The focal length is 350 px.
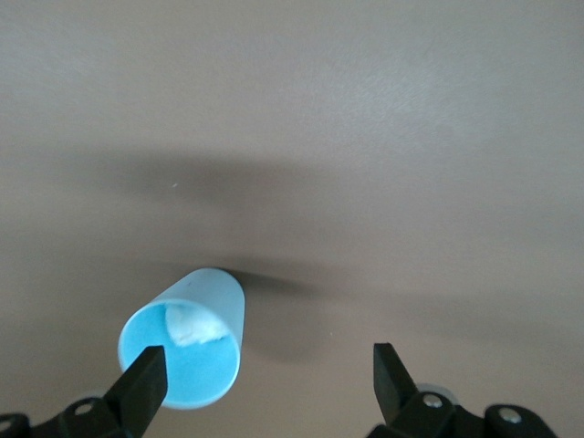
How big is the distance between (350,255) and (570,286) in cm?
18.2

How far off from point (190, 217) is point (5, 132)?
159mm

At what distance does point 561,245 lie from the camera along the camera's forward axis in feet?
0.91

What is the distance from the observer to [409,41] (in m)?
0.25

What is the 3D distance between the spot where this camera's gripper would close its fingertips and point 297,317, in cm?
14.1

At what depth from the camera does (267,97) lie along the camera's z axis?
0.860ft

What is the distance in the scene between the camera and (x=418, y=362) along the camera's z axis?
0.31 meters

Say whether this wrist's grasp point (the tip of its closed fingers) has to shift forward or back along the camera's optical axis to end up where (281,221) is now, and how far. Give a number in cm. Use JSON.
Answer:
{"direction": "forward", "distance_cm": 12.0}

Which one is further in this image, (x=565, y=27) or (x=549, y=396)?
(x=549, y=396)

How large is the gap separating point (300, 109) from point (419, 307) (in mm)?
188

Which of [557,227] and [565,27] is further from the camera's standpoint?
[557,227]

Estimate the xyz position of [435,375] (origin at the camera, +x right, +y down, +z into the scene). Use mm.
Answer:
(125, 137, 310)

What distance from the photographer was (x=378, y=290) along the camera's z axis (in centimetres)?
29.4

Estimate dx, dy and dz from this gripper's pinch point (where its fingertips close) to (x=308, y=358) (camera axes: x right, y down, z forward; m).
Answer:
(0.024, 0.062, 0.148)

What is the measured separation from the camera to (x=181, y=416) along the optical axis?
1.090 feet

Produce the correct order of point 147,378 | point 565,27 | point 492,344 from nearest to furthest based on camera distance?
point 147,378 < point 565,27 < point 492,344

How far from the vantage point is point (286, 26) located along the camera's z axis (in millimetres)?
250

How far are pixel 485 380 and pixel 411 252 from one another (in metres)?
0.14

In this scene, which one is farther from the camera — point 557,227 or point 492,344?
point 492,344

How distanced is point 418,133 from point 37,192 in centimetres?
30.7

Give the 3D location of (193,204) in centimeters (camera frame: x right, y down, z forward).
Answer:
(-8.1, -1.3, 28.4)

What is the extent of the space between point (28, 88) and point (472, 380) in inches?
17.19

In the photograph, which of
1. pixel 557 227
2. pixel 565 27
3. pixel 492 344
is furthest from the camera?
pixel 492 344

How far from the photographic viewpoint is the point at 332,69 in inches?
10.07

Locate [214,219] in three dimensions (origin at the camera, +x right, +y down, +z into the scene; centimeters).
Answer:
(-6.4, -0.1, 28.6)

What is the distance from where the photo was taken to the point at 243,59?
0.842 feet

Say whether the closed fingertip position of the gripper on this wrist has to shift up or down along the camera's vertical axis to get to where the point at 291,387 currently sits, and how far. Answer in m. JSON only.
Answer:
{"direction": "down", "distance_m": 0.092}
